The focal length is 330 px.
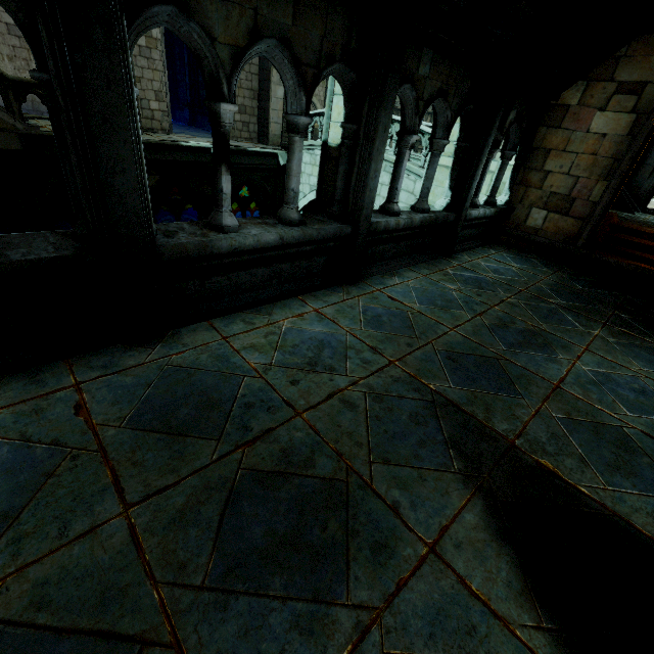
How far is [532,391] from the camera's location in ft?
11.9

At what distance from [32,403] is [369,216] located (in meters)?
4.45

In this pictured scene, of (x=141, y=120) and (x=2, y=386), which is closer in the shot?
(x=2, y=386)

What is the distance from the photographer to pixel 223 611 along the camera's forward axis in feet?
5.56

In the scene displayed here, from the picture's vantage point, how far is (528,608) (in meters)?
1.89

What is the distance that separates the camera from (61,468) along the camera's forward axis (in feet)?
7.22

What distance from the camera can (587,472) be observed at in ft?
9.14

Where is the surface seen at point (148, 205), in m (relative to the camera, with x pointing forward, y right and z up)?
(3.01, -1.64, 1.12)

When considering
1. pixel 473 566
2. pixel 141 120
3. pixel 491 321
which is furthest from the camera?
pixel 141 120

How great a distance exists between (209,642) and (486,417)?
2.74 meters

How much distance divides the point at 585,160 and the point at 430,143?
4679 millimetres

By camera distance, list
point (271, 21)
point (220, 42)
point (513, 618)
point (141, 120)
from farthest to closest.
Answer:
point (141, 120), point (271, 21), point (220, 42), point (513, 618)

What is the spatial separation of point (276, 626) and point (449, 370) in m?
2.86

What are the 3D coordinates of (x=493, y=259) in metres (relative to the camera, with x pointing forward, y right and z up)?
(7.81, 3.97, 1.62)

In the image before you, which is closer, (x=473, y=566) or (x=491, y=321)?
(x=473, y=566)

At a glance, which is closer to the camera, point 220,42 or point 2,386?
point 2,386

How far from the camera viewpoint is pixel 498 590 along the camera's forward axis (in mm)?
1951

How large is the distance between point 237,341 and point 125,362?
1.09 m

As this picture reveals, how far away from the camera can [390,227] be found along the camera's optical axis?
217 inches

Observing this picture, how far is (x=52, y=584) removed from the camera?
5.56ft

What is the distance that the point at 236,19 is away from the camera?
292 cm

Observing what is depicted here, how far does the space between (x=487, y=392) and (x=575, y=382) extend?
4.28ft

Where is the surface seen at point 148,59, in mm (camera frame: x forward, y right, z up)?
(12648, -6897, 10336)
